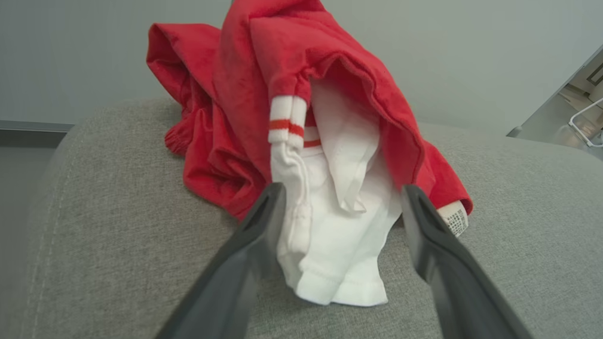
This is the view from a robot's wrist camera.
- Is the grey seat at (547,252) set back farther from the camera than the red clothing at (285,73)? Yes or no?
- yes
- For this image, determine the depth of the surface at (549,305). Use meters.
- about 0.206 m
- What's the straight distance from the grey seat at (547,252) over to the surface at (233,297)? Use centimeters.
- about 31.8 cm
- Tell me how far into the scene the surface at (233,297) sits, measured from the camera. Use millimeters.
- about 70 mm
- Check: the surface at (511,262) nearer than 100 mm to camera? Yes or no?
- no
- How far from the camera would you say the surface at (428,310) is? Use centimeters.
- about 17.6 cm
